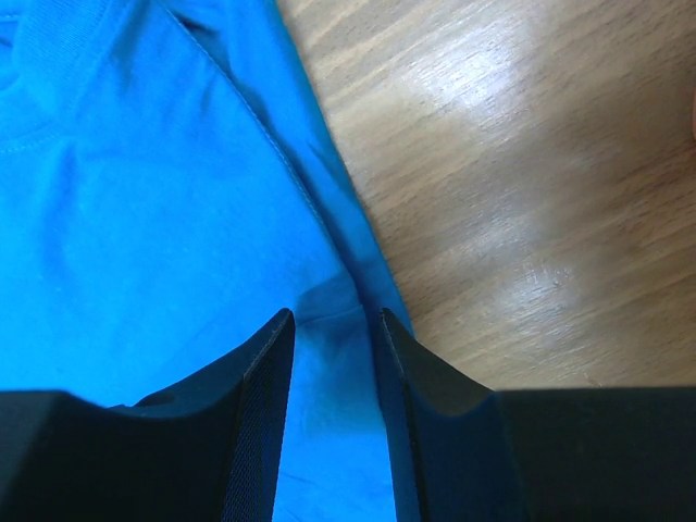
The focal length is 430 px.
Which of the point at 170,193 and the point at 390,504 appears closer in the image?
the point at 170,193

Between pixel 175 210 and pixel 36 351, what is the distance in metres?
0.10

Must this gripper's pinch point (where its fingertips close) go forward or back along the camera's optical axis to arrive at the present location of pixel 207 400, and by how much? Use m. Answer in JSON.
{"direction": "back", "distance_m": 0.074}

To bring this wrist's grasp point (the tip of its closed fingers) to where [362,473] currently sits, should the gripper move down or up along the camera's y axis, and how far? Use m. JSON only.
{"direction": "down", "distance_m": 0.067}

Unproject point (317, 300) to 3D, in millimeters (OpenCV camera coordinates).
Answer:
(-12, 14, 157)

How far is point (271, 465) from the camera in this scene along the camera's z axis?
10.6 centimetres

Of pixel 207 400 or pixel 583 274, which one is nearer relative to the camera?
pixel 207 400

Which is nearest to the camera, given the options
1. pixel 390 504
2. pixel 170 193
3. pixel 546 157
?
pixel 546 157

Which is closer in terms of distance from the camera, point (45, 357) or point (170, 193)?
point (170, 193)

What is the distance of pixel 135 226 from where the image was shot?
0.16 m

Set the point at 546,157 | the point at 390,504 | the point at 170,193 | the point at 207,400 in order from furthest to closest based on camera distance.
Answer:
the point at 390,504, the point at 170,193, the point at 546,157, the point at 207,400

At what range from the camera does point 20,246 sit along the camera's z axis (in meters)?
0.17

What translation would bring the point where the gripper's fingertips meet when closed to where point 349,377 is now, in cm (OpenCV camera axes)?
(0.6, 2.4, 1.4)

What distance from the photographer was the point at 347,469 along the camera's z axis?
175 mm

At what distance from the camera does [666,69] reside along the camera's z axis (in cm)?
12.3

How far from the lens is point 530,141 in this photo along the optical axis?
0.440 ft

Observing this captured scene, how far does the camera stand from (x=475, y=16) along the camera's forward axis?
0.418 feet

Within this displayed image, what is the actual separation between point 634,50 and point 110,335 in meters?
0.21

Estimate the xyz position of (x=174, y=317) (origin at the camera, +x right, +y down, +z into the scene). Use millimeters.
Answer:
(-70, 21, 170)

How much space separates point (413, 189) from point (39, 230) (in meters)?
0.15

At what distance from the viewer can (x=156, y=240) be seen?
162 mm

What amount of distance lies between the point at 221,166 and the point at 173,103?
1.03 inches

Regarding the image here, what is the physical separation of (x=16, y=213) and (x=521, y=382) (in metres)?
0.20

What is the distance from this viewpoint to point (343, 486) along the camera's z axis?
0.18m

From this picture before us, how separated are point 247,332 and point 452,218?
3.49 inches

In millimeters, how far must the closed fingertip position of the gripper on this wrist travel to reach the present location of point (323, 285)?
14

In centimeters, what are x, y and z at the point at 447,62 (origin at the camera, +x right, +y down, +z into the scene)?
(3.0, -6.2, 13.2)
